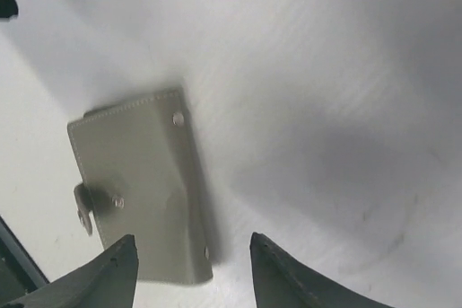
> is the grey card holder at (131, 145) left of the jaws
Yes
